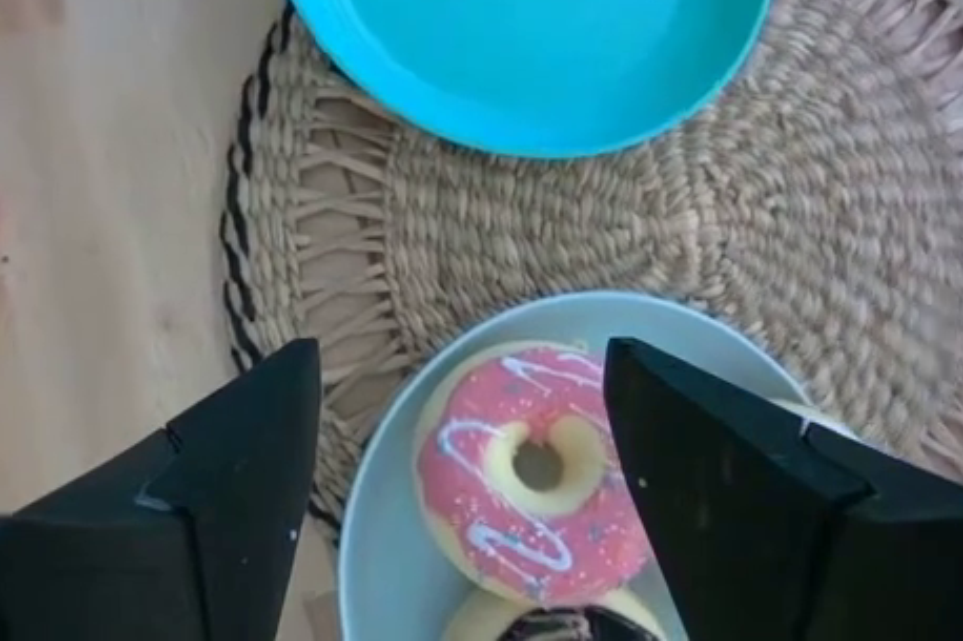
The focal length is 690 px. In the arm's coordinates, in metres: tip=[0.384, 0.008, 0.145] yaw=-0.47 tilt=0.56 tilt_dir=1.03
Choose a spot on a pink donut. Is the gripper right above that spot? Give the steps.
Pink donut: pixel (545, 539)
Spot straight below the gripper: (426, 384)
Error right in the picture ≈ 0.033 m
Error up in the picture ≈ -0.046 m
Picture right, in the arm's axes = (cos(yaw), sin(yaw)) = (cos(-0.47), sin(-0.47)) = (0.892, -0.453)
Picture up, in the arm's axes = (-sin(yaw), cos(yaw)) = (0.453, 0.892)
Move = error right · picture right + error up · picture up = 0.033 · (0.892, -0.453) + (-0.046) · (0.453, 0.892) = (0.009, -0.056) m
New position = tip + move = (0.384, 0.008) + (0.009, -0.056) = (0.393, -0.048) m
Length of the move = √(0.009² + (-0.056)²) = 0.057 m
Lined up (within 0.02 m)? 0.057 ≥ 0.02, so no
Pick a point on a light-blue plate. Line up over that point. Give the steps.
Light-blue plate: pixel (539, 11)
Spot straight below the gripper: (426, 384)
Error right in the picture ≈ 0.048 m
Error up in the picture ≈ 0.151 m
Picture right, in the arm's axes = (cos(yaw), sin(yaw)) = (cos(-0.47), sin(-0.47)) = (0.892, -0.453)
Picture up, in the arm's axes = (-sin(yaw), cos(yaw)) = (0.453, 0.892)
Move = error right · picture right + error up · picture up = 0.048 · (0.892, -0.453) + 0.151 · (0.453, 0.892) = (0.111, 0.113) m
New position = tip + move = (0.384, 0.008) + (0.111, 0.113) = (0.495, 0.121) m
Length of the move = √(0.111² + 0.113²) = 0.158 m
Lined up already (within 0.02 m)? 0.158 ≥ 0.02, so no
